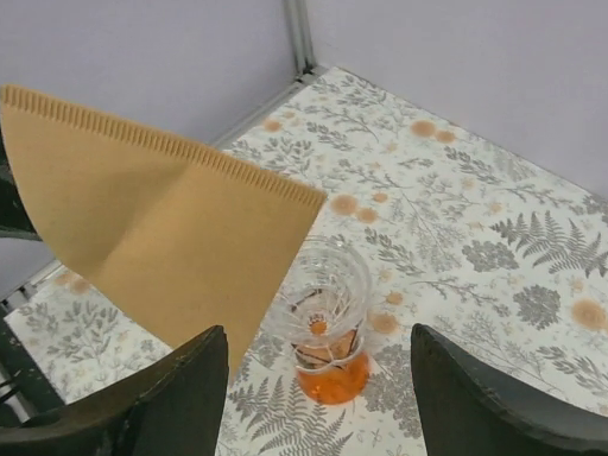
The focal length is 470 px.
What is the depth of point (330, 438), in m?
0.529
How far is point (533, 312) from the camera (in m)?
0.581
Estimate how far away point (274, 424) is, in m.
0.544
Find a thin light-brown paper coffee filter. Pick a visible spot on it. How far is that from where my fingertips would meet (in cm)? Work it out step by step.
Where the fingertips would meet: at (316, 340), depth ~ 14.9 cm
Thin light-brown paper coffee filter: at (189, 235), depth ~ 18.4 cm
Ahead = object depth - fingertip depth = 18.4 - 14.9 = 3.5 cm
Right of the fingertips ~ -5.1 cm
Down from the fingertips ~ -3.7 cm
Total distance = sqrt(ahead**2 + right**2 + down**2) = sqrt(3.5**2 + (-5.1)**2 + (-3.7)**2) = 7.2 cm
